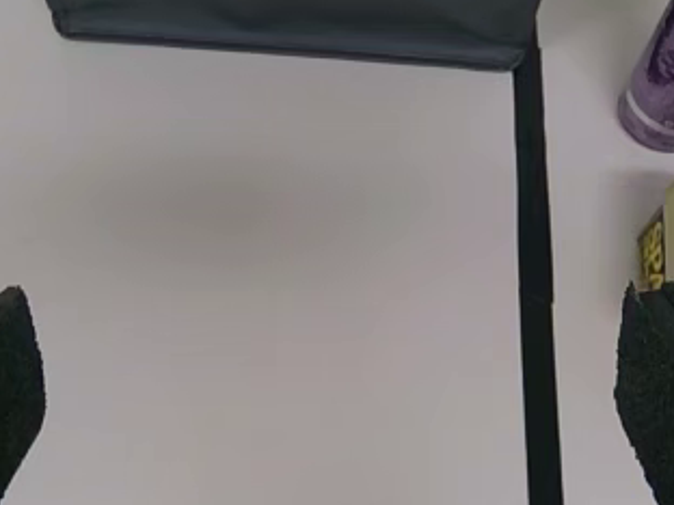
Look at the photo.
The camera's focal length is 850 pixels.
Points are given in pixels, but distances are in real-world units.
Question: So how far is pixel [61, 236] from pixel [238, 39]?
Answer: 0.160 meters

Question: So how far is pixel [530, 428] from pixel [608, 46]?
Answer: 0.261 meters

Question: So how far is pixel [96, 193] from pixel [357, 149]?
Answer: 0.152 meters

